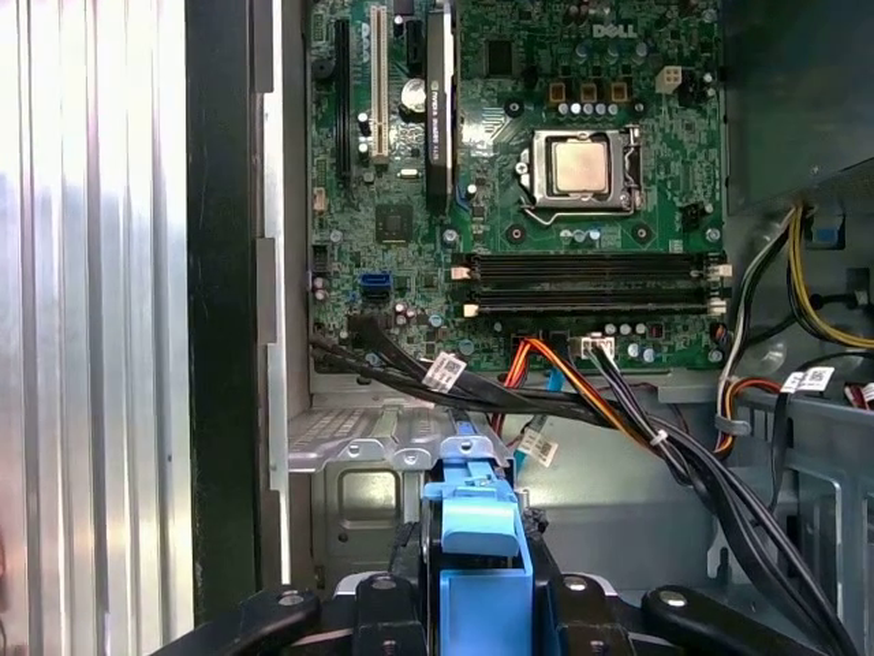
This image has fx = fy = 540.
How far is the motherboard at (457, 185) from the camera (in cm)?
32.1
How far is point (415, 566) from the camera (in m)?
0.123
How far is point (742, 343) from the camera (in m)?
0.314
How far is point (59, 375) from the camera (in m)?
0.325
